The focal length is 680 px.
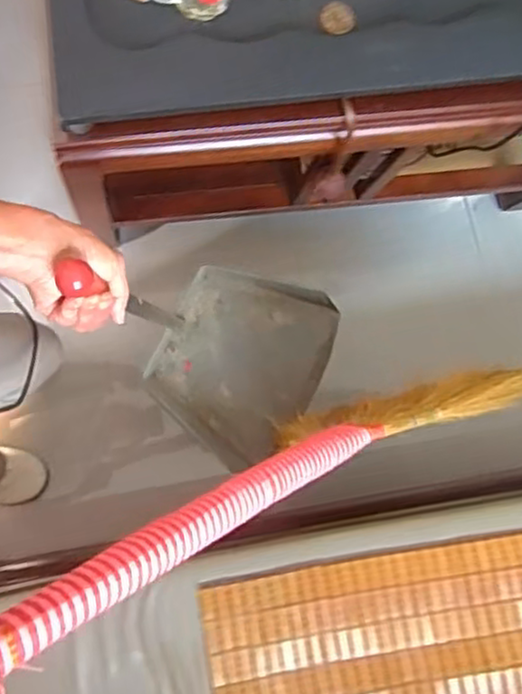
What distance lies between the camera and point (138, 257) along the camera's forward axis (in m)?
1.265

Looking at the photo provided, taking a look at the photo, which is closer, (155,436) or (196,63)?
(196,63)

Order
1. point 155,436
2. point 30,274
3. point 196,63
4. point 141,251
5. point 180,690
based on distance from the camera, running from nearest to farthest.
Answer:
1. point 30,274
2. point 196,63
3. point 180,690
4. point 141,251
5. point 155,436

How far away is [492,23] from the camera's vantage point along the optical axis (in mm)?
773

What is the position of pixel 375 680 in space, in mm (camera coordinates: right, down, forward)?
(119, 356, 845)

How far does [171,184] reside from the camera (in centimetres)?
107.9

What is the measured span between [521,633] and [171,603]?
39.5 centimetres

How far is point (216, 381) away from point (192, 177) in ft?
1.087

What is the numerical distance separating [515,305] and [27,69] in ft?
3.465

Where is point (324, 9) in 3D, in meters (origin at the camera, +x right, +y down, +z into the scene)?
(0.076, -0.395, 0.755)

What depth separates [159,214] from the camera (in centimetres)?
113.0

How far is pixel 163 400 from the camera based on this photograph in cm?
107.6

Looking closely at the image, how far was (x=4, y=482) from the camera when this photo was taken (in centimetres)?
114.5

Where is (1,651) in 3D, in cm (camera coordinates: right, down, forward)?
(-15.3, 17.4, 41.8)

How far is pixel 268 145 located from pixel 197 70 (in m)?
0.148

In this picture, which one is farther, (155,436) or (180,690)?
(155,436)

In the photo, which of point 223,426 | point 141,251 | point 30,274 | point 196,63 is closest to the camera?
point 30,274

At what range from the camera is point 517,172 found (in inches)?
47.77

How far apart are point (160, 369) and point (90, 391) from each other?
1.472 feet

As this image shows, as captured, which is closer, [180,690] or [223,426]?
[180,690]

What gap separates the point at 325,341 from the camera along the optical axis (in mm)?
1073

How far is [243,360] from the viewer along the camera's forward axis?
3.557 feet

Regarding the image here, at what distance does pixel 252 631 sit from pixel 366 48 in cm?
66.9
